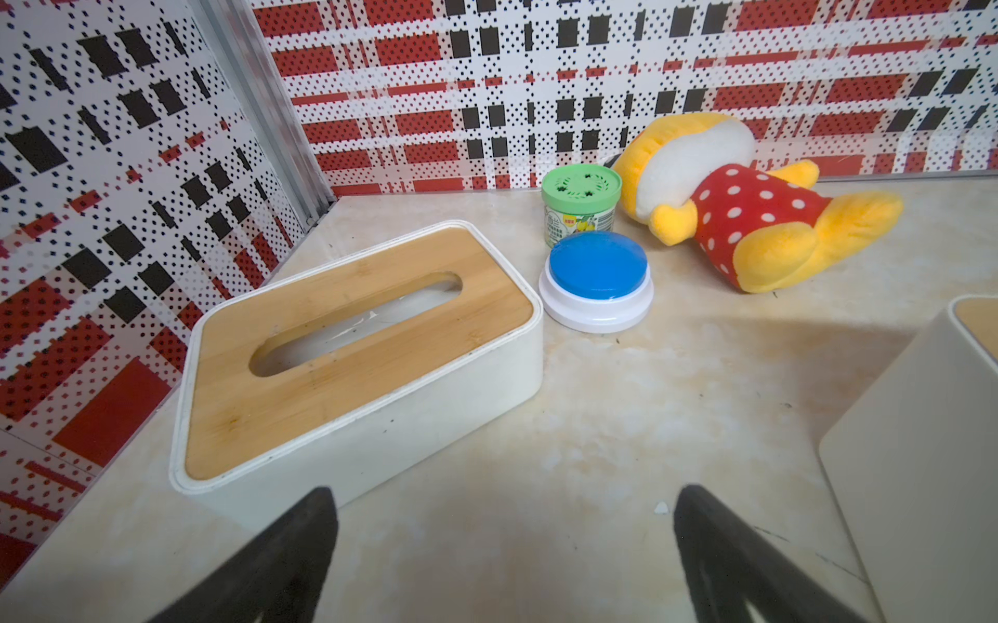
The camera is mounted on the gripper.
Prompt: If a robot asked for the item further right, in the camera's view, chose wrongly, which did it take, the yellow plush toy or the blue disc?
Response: the blue disc

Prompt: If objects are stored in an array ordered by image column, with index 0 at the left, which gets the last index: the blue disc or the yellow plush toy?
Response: the yellow plush toy

